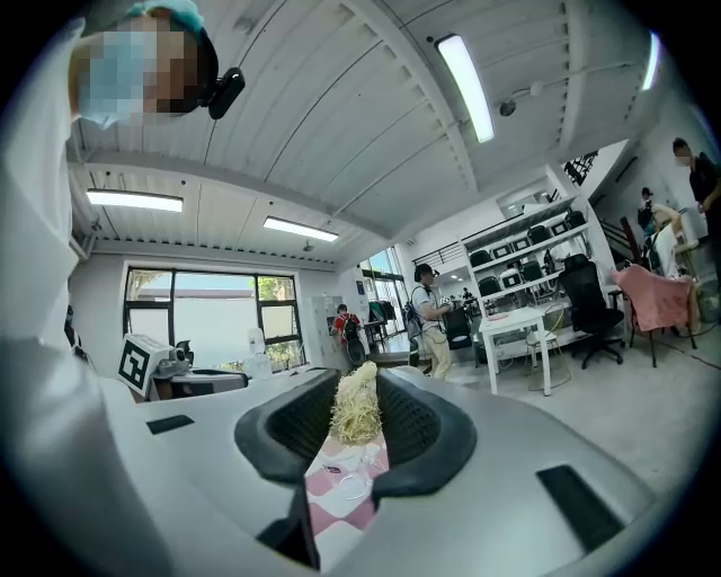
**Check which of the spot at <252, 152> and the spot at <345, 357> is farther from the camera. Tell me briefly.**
The spot at <345, 357>.

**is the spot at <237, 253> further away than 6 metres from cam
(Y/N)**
N.

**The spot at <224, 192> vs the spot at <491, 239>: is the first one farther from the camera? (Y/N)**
N.

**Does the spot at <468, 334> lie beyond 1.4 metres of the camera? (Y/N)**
Y.

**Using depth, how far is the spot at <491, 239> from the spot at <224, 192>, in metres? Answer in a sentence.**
The distance is about 3.81 metres.

